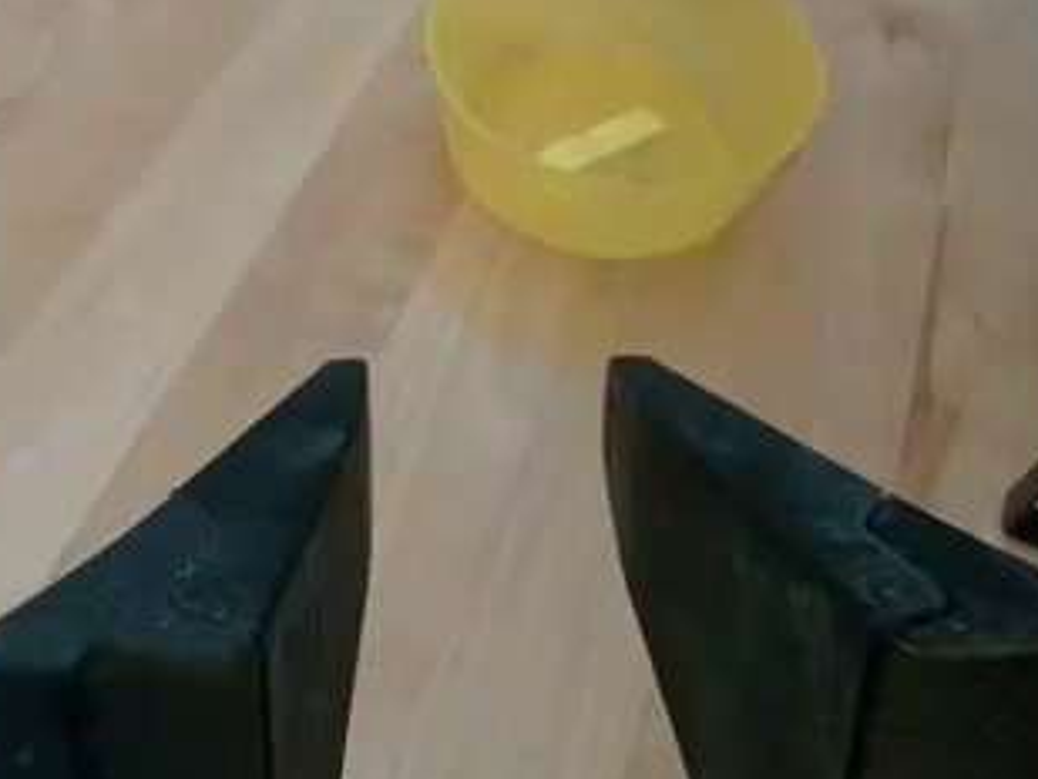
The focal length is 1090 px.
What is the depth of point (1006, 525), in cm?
27.7
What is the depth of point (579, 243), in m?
0.322
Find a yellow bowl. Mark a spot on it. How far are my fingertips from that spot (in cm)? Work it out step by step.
Where the fingertips would meet: pixel (491, 421), depth: about 11.0 cm
Yellow bowl: pixel (626, 62), depth: about 37.4 cm
Forward = object depth - fingertip depth = 37.4 - 11.0 = 26.4 cm
Right of the fingertips: about 7.1 cm
Down from the fingertips: about -7.7 cm
Distance = sqrt(forward^2 + right^2 + down^2) = sqrt(26.4^2 + 7.1^2 + (-7.7)^2) = 28.4 cm
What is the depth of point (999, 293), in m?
0.324
